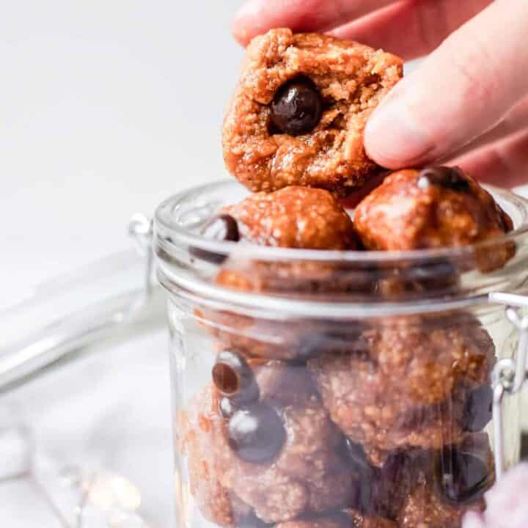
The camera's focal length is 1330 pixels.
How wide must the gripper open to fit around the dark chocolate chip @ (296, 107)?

10 mm.

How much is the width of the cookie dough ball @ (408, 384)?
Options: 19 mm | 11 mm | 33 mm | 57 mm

33 mm

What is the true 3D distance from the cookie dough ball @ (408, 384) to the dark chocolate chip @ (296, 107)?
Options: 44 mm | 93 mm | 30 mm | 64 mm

64 mm

